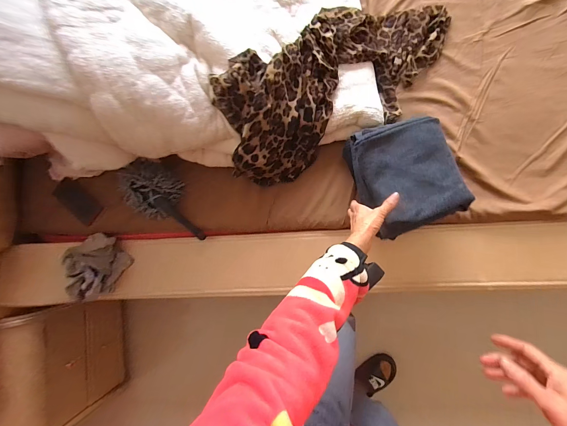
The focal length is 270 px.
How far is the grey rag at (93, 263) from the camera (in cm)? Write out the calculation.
Endpoints: (66, 293), (130, 255)
Real span ≈ 23.1 cm
Span in the image = √((130 - 66)² + (293 - 255)²) = 74 px
Distance = focal length × real span / span in the image = 270 × 23.1 / 74 = 84.3 cm
